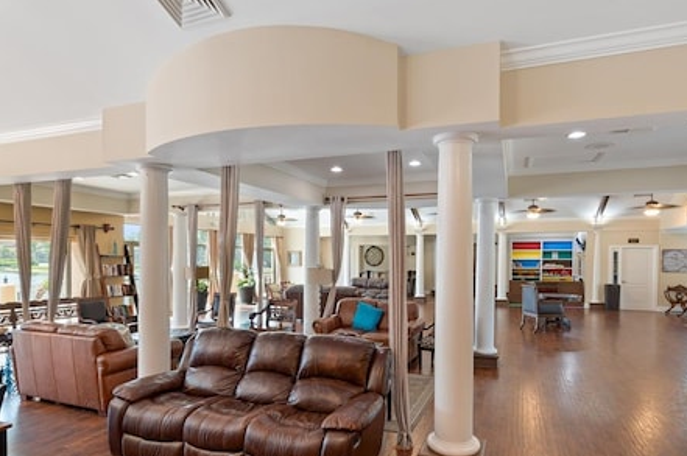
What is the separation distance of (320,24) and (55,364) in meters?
4.47

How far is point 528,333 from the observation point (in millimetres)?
8287

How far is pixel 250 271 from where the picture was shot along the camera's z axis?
13485mm

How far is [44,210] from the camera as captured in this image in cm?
829

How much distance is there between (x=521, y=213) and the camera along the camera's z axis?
459 inches

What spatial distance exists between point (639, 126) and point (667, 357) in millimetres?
5670

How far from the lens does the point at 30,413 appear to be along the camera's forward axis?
4.30 meters

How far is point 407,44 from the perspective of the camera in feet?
9.11

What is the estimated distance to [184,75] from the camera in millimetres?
3116

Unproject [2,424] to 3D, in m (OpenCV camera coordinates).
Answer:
(-1.67, 0.98, 2.02)

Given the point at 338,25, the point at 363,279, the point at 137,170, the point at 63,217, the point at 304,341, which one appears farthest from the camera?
the point at 363,279

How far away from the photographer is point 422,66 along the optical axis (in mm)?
2826

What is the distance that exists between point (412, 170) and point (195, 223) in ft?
15.1

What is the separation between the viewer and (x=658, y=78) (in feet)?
7.87

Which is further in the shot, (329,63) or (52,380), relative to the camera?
(52,380)

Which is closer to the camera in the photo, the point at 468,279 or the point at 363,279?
the point at 468,279

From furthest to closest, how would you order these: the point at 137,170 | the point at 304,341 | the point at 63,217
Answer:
1. the point at 63,217
2. the point at 137,170
3. the point at 304,341

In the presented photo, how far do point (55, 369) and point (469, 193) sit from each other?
15.5 ft

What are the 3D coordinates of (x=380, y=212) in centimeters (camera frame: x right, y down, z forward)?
(126, -46, 1242)

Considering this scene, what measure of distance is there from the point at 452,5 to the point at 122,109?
10.9ft

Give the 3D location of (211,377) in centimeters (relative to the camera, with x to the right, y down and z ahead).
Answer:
(-118, 137, 359)

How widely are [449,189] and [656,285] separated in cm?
1262

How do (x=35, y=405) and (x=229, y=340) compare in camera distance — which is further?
(x=35, y=405)
